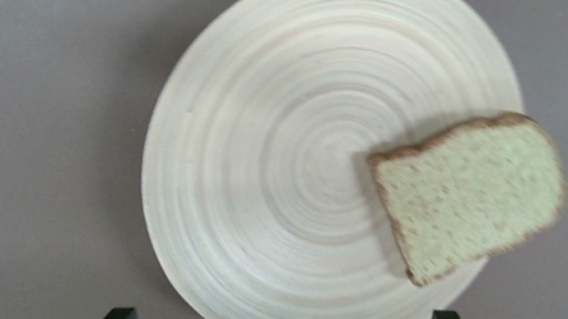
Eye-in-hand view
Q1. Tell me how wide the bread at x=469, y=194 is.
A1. About 14 cm

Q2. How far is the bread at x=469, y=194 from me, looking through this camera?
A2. About 40 cm

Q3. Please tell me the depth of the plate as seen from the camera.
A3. About 37 cm

